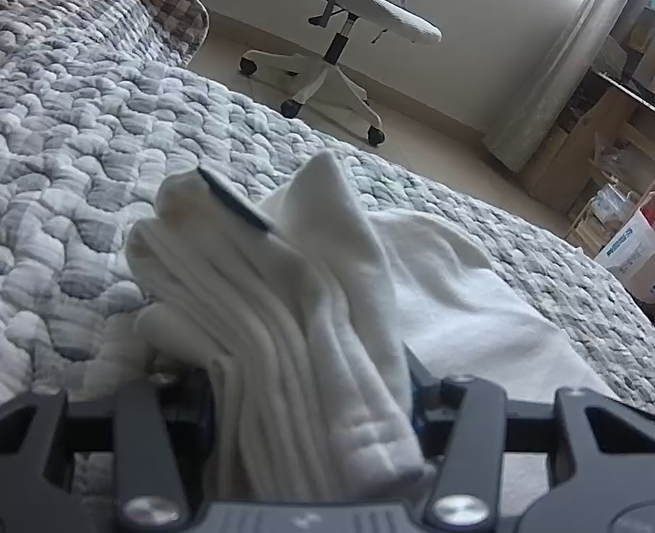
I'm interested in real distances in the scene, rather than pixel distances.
The Euclidean distance from the spot at 585,245 to the spot at 201,520 measures 2.3 metres.
The camera depth at the spot at 585,245 is 2.0 metres.
Of the spot at 274,48 and the spot at 101,313, nearest the camera position is the spot at 101,313.
The spot at 486,37 lies at a distance from the spot at 624,448 of about 2.6 metres.
The distance from the camera to the spot at 486,37 minus the distance to the spot at 201,520 comes out to 2.2 metres.
The straight-line distance between the spot at 632,60 and the spot at 101,313 is 2.9 metres.
From the viewpoint of this photo, the spot at 632,60 is 2.3 metres away.
